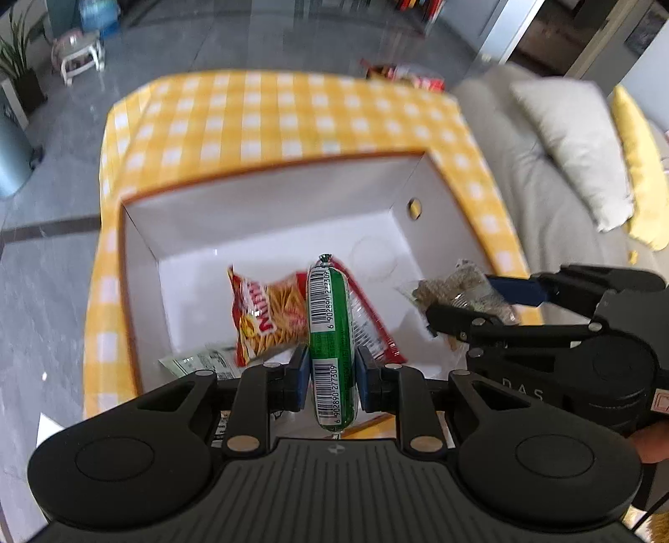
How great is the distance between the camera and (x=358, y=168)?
11.33 inches

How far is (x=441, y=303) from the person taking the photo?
17.4 cm

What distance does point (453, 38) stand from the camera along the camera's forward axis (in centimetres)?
183.0

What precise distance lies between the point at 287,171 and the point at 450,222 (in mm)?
164

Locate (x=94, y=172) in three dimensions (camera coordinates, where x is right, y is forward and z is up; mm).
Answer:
(-800, 757, 355)

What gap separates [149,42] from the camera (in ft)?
3.676

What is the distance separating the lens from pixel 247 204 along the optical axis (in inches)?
10.97

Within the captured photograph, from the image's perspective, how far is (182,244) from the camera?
29.5 cm

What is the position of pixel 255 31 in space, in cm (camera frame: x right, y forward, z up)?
(-44.8, 128.9, 138.7)

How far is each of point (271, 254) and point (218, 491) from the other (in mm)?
300

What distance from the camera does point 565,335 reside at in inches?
4.04

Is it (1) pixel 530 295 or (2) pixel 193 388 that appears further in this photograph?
(1) pixel 530 295

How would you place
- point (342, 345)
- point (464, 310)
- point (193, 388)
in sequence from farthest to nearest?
point (464, 310) → point (342, 345) → point (193, 388)

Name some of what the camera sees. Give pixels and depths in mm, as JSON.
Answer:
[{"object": "yellow checked cloth", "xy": [267, 121], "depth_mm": 414}, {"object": "red-edged wrapper", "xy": [376, 330], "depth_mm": 239}, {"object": "green sausage stick", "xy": [330, 330], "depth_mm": 137}, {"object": "pale packet", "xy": [196, 359], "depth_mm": 218}, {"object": "orange box", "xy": [259, 226], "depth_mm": 320}, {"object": "cracker packet", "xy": [459, 288], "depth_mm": 182}]

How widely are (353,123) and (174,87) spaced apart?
326 mm

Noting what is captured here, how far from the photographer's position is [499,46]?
152.0cm

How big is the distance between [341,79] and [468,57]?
2.007m

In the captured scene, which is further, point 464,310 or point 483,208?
point 483,208
